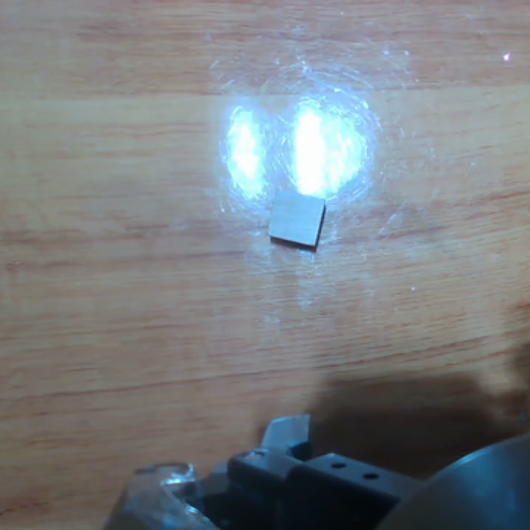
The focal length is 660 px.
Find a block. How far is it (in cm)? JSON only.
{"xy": [296, 220], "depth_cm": 39.8}
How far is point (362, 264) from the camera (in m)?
0.43
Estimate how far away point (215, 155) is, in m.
0.42
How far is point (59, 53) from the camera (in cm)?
42.3
